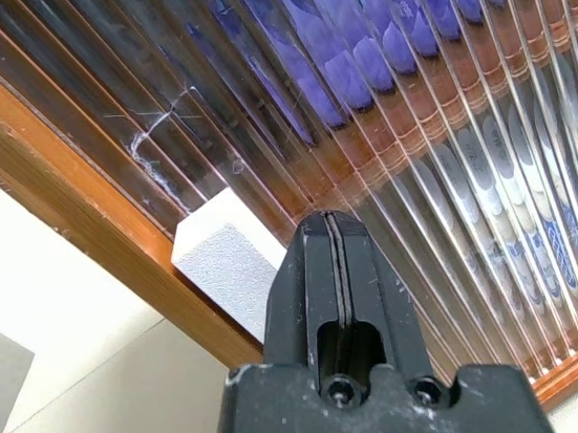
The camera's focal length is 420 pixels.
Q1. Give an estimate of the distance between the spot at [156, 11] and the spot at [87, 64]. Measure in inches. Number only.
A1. 0.8

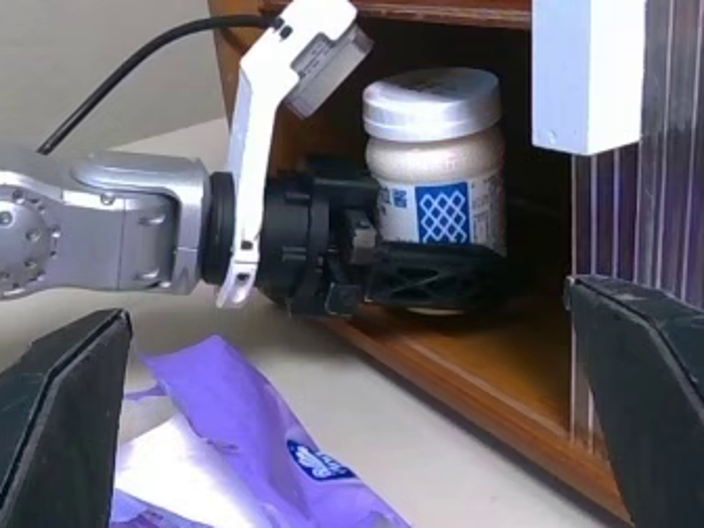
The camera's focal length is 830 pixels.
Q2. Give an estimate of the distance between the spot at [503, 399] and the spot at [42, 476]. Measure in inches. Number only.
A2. 9.7

